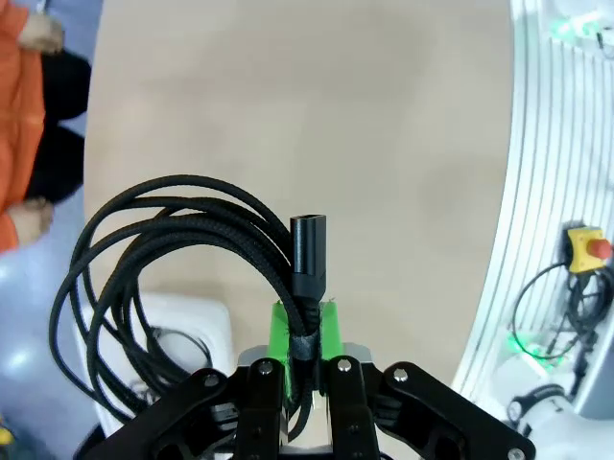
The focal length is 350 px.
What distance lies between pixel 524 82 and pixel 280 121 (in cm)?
45.4

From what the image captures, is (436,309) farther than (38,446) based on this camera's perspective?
No

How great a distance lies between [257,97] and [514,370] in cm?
68.3

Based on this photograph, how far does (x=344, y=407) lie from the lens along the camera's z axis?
88mm

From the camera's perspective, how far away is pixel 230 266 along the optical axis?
464 mm

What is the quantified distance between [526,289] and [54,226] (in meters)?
1.953

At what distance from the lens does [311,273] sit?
0.124 m

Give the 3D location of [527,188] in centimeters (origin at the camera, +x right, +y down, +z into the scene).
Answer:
(40.5, -8.9, 54.3)

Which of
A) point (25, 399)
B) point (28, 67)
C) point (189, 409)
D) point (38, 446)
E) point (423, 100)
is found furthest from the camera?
point (38, 446)

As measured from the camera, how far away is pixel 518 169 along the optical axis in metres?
0.536

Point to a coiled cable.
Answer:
[183,278]

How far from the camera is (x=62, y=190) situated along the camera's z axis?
0.666m

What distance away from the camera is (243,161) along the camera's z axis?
430 mm

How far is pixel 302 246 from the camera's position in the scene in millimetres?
123

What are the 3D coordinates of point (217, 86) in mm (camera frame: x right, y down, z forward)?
(-113, -193, 410)

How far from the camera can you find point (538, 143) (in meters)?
0.522

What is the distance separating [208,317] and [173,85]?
30.8 cm
